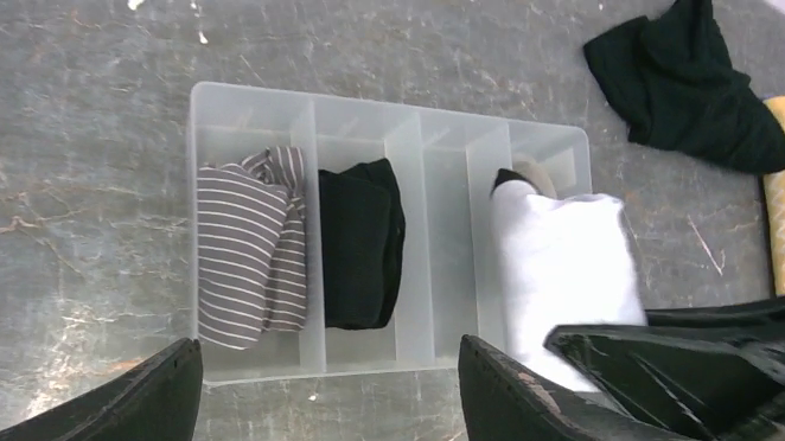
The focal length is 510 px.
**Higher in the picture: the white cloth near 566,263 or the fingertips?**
the white cloth near 566,263

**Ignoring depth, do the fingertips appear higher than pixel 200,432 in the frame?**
yes

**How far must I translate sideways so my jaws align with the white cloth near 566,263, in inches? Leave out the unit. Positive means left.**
-4.4

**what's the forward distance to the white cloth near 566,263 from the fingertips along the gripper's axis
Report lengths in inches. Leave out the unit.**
3.2

